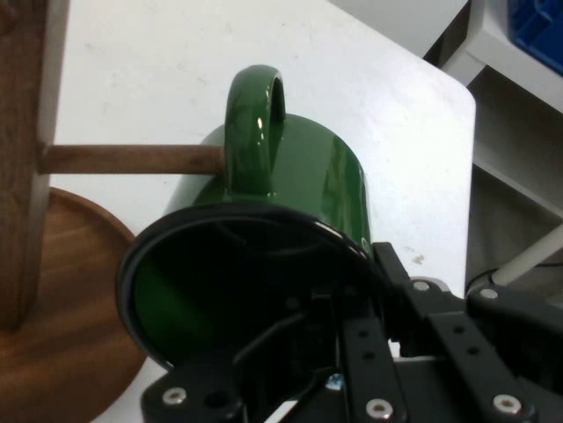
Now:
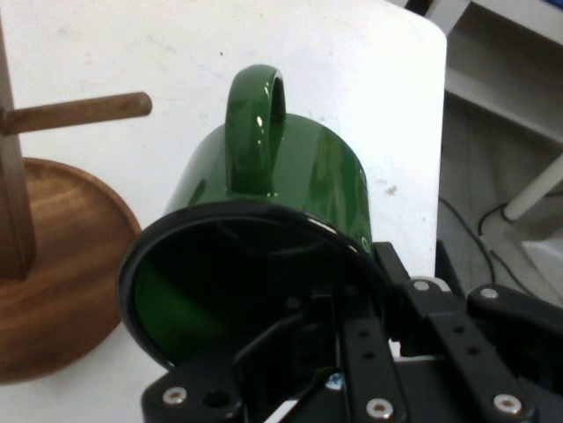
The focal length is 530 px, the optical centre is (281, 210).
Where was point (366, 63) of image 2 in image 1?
[397, 120]
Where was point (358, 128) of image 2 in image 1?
[387, 187]
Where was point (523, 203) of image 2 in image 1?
[514, 271]
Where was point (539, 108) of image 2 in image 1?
[539, 179]
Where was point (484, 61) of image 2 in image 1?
[489, 125]
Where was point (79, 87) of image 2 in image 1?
[101, 110]
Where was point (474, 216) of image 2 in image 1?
hidden
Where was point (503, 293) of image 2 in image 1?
on the gripper
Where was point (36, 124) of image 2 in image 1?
[80, 167]
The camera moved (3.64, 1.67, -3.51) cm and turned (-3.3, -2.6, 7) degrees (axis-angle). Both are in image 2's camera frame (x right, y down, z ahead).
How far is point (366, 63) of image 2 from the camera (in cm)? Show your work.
Same point in image 1: (397, 120)
Lens distortion: small
With the camera's turn undone = (397, 120) rotated by (3.3, 2.6, -7) degrees = (410, 72)
Disparity in x = 410 - 366 = 44 px
Pixels from centre = 410 - 281 = 129 px
Depth = (focal length * move right - pixels from centre * move ahead) / disparity = (530 * 3.64 - 129 * (-3.51)) / 44 = (1929.2 - (-452.79)) / 44 = 2381.99 / 44 = 54.1 cm
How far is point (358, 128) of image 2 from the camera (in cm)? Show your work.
Same point in image 1: (387, 187)
Lens distortion: small
With the camera's turn undone = (387, 187) rotated by (3.3, 2.6, -7) degrees = (407, 142)
Disparity in x = 407 - 358 = 49 px
Pixels from centre = 407 - 281 = 126 px
Depth = (focal length * move right - pixels from centre * move ahead) / disparity = (530 * 3.64 - 126 * (-3.51)) / 49 = (1929.2 - (-442.26)) / 49 = 2371.46 / 49 = 48.4 cm
